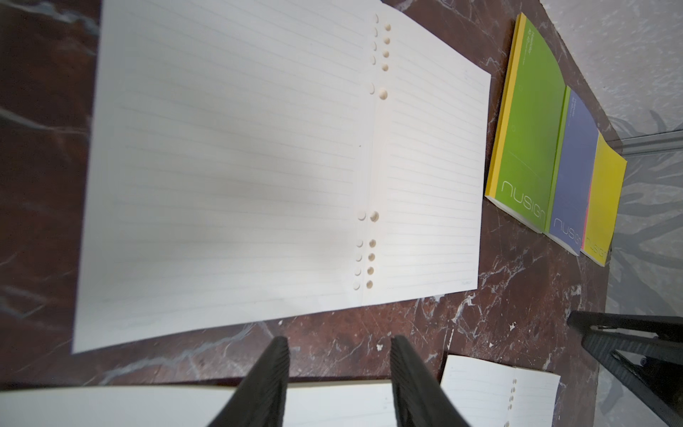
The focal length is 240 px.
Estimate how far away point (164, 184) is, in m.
0.12
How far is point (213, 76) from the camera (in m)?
0.12
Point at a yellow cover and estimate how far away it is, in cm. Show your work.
Pixel: (610, 163)
Endpoints: (595, 261), (612, 150)
Apparent size = √((612 − 595)² + (261 − 150)²) = 112 px
Physical size ≈ 21.0 cm
Distance = focal length × physical size ÷ apparent size = 240 × 21.0 ÷ 112 = 45.0 cm
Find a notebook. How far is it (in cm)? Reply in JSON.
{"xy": [285, 171], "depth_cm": 14.4}
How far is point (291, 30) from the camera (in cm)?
14.4
